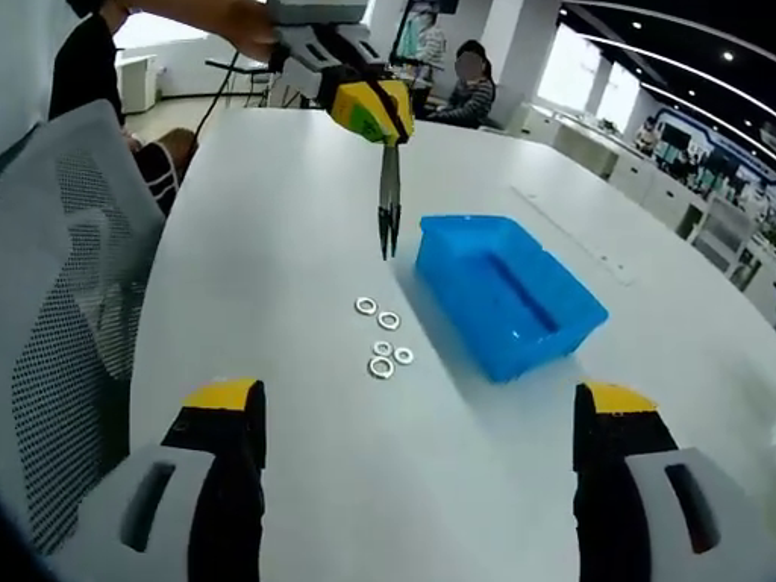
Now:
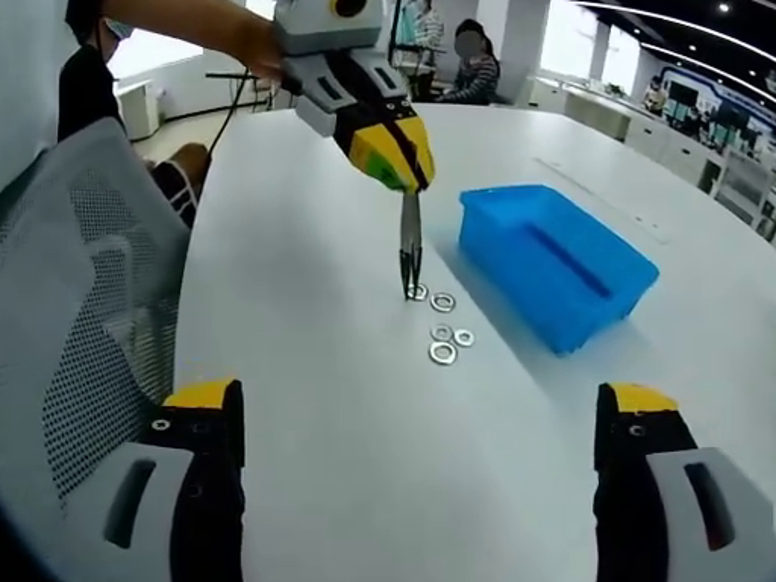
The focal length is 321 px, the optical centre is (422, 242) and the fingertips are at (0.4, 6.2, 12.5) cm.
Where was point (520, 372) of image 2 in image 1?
[454, 394]
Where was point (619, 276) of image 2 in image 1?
[568, 314]
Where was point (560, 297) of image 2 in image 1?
[500, 329]
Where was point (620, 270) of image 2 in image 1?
[570, 308]
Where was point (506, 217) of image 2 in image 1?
[465, 245]
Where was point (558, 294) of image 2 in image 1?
[499, 326]
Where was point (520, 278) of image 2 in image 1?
[466, 306]
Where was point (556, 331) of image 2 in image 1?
[496, 359]
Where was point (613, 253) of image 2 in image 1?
[565, 291]
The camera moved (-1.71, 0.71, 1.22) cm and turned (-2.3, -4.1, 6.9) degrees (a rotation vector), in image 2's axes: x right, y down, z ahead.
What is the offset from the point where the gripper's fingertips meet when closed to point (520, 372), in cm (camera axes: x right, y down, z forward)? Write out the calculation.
In image 1: (454, 394)
Lens distortion: too large to triangulate
Depth ≈ 20.0 cm
Right of the camera ≈ 6.7 cm
Down from the camera ≈ 8.9 cm
From the fingertips = (right, down, depth) - fingertips = (6.7, 8.9, 20.0) - (0.4, 6.2, 12.5) = (6.3, 2.7, 7.5) cm
Would the fingertips close on that exact spot? no
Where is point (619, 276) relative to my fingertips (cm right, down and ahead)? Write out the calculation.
In image 1: (568, 314)
Lens distortion: too large to triangulate
Depth ≈ 26.1 cm
Right of the camera ≈ 18.6 cm
Down from the camera ≈ 3.2 cm
From the fingertips = (right, down, depth) - fingertips = (18.6, 3.2, 26.1) - (0.4, 6.2, 12.5) = (18.2, -3.0, 13.6) cm
Would the fingertips close on that exact spot? no
